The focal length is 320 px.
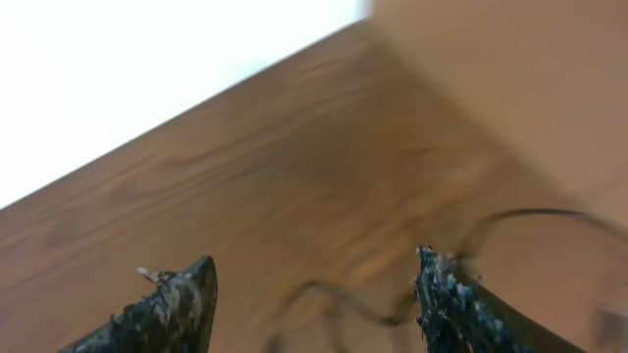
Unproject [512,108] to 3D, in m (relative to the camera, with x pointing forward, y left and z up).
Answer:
(0.381, -0.243, 0.081)

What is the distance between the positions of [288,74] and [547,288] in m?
0.442

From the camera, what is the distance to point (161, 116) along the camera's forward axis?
0.456 m

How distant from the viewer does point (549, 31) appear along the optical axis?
29.8cm

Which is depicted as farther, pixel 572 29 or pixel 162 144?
pixel 162 144

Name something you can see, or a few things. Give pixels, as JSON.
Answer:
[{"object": "black cable", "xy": [358, 306]}]

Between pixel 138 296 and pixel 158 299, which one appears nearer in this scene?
pixel 158 299

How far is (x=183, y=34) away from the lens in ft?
1.262

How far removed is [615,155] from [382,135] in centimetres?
24.4

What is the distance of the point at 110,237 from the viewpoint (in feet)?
1.319

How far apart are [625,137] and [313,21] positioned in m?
0.413

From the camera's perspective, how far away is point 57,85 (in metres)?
0.343

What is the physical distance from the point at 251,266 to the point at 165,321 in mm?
322

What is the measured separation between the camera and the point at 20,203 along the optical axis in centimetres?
43.1

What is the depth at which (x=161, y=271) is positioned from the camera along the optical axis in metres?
0.377

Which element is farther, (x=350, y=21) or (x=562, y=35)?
(x=350, y=21)

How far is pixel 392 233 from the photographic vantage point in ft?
1.242

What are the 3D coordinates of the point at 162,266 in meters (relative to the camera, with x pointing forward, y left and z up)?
(0.380, 0.178, -0.109)
